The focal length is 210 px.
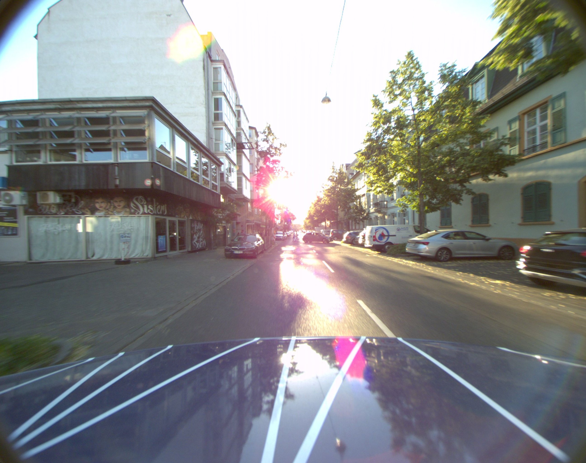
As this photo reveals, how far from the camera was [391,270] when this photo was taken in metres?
8.67

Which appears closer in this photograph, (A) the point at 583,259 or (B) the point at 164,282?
(A) the point at 583,259

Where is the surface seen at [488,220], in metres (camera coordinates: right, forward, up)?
(12.55, 13.29, 0.89)

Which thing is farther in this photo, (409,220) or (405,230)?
(409,220)

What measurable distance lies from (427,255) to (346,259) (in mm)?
4055

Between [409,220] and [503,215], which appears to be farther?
[409,220]

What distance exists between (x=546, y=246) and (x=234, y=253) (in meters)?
11.5

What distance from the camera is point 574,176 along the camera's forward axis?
30.0 ft

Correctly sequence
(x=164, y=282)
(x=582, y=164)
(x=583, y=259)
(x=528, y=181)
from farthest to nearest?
(x=528, y=181), (x=582, y=164), (x=164, y=282), (x=583, y=259)

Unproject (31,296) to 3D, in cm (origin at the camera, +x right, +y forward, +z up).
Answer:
(-682, 534, -162)

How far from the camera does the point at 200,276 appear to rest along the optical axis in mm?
7951

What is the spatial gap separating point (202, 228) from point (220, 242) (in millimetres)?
4715

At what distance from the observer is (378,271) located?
8447 millimetres

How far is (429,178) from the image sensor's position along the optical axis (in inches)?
476

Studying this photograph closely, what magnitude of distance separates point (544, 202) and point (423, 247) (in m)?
6.94

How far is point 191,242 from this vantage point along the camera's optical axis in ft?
46.7

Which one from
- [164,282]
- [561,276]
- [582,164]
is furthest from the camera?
[582,164]

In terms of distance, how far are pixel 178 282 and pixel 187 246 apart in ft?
25.7

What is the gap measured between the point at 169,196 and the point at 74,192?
3.56 metres

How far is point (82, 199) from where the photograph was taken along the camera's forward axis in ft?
32.8

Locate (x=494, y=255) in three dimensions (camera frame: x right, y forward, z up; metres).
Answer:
(8.99, 9.23, -0.96)

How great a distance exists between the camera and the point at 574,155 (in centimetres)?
912

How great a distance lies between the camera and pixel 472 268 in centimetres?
843
